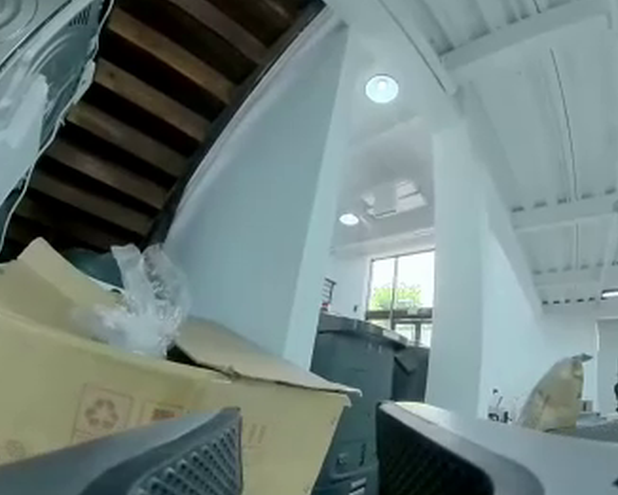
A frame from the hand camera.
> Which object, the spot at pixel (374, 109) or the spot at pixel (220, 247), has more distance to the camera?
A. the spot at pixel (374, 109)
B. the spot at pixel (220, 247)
A
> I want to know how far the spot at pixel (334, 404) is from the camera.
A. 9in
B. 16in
B
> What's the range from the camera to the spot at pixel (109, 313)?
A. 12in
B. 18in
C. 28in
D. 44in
A
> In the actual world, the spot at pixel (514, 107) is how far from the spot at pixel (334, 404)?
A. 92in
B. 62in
A
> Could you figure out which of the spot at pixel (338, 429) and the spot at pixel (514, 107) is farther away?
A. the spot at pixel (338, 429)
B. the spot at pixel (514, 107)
B
